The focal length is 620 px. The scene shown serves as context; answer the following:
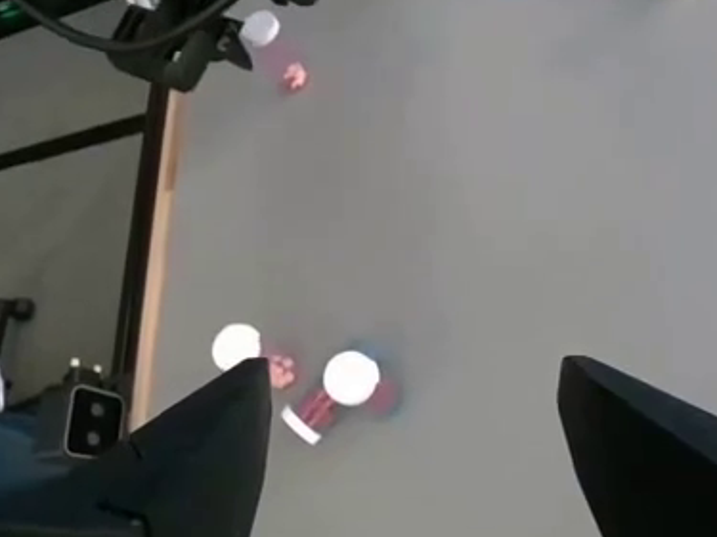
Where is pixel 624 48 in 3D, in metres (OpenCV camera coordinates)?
(0.169, -0.140, 0.393)

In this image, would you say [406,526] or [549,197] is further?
[549,197]

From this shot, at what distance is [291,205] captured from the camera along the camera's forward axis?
1.432ft

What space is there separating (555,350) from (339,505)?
14.6 centimetres

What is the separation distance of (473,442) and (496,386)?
3.2cm

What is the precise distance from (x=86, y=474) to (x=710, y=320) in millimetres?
322

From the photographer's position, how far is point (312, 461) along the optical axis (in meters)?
0.36

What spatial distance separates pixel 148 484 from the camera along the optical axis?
0.07 meters

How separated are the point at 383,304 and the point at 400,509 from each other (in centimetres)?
11.9

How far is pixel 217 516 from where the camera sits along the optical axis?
7.8 cm

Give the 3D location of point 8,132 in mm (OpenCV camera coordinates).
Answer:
(-1135, -440, 2047)

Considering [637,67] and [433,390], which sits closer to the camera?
[433,390]

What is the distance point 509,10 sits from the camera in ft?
1.44

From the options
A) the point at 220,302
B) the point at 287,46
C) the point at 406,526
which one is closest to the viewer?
the point at 406,526

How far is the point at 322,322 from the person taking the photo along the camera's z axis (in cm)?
39.1

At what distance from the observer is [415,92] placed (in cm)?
43.8

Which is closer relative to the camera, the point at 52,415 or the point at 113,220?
the point at 52,415

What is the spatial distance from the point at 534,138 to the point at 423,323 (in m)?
0.14

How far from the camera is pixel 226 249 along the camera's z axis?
1.447 ft

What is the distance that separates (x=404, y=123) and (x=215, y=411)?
370 millimetres

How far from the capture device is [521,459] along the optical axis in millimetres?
317

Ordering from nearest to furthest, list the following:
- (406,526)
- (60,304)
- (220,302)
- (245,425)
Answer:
(245,425) → (406,526) → (220,302) → (60,304)

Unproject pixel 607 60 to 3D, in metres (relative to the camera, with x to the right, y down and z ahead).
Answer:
(0.158, -0.132, 0.394)
